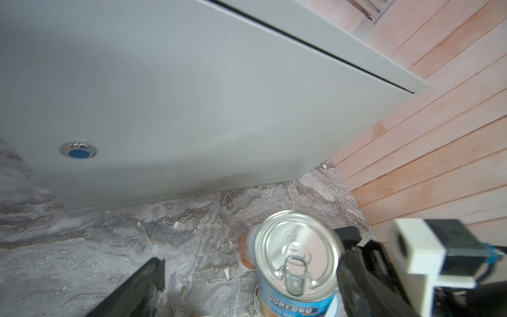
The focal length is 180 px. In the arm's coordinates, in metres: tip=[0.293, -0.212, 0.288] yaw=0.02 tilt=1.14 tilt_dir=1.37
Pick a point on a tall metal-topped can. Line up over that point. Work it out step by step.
Tall metal-topped can: at (298, 248)
Spot straight below the gripper: (174, 291)
Gap right in the image ≈ 0.080 m
Gap up in the image ≈ 0.025 m
Image right, in the arm's axes = (cos(yaw), sin(yaw)) = (cos(0.02), sin(0.02)) = (1.000, 0.020)
Image up, in the arm's axes = (-sin(yaw), cos(yaw)) = (-0.020, 1.000)
Move = gap right × image right + gap up × image up = 0.080 × (1.000, 0.020) + 0.025 × (-0.020, 1.000) = (0.080, 0.027) m
Target = tip + move = (0.293, -0.212) + (0.080, 0.027) = (0.373, -0.185) m
Distance to move = √(0.080² + 0.027²) = 0.084 m
Lined up already (within 0.02 m)? 0.084 ≥ 0.02, so no
